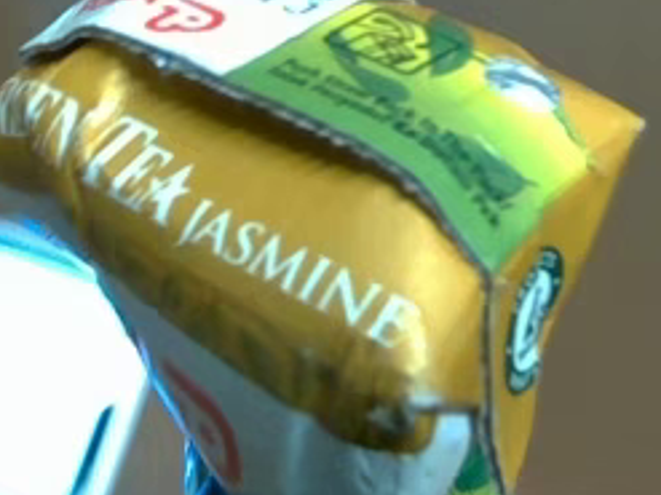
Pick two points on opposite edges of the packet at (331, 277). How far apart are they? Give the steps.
Real size ≈ 4.3 cm
Edge pixels: (169, 403), (577, 86)
Size in the image = √((577 − 169)² + (403 − 86)²) = 517 px
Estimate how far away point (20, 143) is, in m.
0.077
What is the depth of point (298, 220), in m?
0.064
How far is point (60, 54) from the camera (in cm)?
8.0
